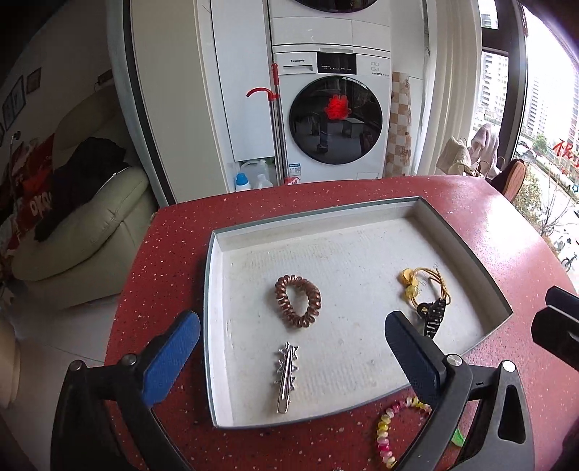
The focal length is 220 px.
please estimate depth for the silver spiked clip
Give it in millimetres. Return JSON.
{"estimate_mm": 161}
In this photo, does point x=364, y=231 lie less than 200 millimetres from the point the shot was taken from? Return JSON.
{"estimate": false}
